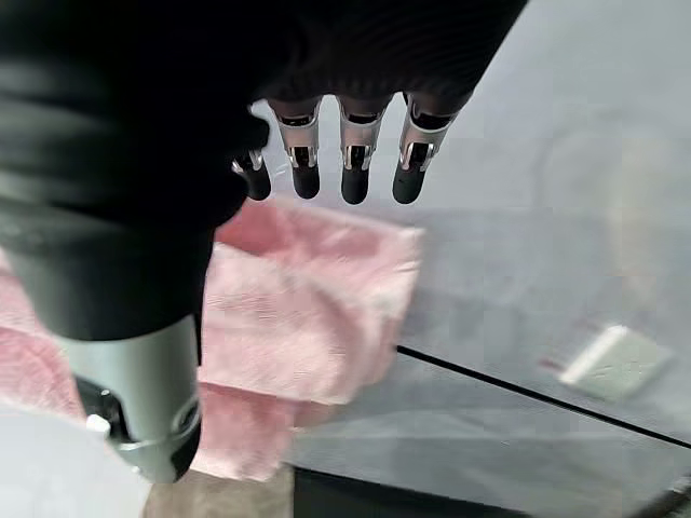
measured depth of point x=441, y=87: 8.1 centimetres
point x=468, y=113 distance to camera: 25.2 centimetres
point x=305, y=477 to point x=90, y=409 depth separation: 32.5 centimetres
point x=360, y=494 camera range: 40.8 centimetres
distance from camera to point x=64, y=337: 6.1 centimetres
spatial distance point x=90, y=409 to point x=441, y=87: 10.4 centimetres
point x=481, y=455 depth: 44.3 centimetres
